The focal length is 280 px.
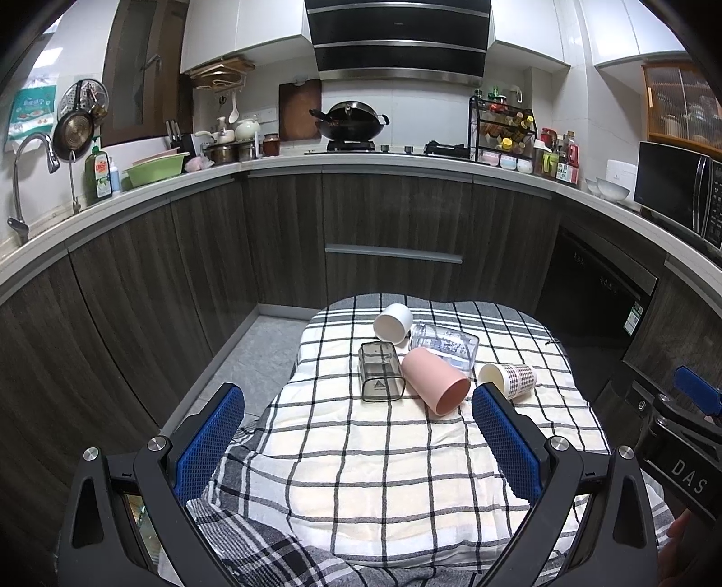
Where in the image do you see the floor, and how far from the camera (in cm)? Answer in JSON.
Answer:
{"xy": [253, 357], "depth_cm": 121.4}

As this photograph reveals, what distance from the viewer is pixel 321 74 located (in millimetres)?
1136

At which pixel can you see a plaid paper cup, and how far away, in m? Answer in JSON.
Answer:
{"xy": [509, 379], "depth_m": 0.383}

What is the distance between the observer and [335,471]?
32.4 cm

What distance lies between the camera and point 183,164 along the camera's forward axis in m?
1.131

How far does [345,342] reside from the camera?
0.560 metres

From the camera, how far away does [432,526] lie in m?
0.250

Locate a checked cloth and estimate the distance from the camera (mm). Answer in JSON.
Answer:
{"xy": [383, 474], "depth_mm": 320}

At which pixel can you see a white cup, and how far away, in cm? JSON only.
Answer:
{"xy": [392, 322], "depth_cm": 53.4}

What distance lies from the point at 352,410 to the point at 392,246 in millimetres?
851

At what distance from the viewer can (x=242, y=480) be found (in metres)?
0.278

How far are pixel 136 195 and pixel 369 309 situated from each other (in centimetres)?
72.7

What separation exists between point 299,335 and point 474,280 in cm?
87.0

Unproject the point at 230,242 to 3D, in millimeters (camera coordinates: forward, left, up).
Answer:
(1092, 550, 275)

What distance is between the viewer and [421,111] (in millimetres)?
1255

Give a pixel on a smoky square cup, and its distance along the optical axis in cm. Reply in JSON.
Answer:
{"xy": [379, 378], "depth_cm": 47.5}

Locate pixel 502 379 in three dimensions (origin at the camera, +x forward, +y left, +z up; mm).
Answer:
(382, -228, -115)

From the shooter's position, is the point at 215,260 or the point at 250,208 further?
the point at 250,208

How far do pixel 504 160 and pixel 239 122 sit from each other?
1.466m

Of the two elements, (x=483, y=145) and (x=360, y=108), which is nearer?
(x=360, y=108)

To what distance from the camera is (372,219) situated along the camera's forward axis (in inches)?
43.15

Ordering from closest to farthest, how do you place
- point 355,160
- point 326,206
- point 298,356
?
point 298,356
point 355,160
point 326,206

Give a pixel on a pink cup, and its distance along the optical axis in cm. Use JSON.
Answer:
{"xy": [435, 379], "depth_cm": 39.2}
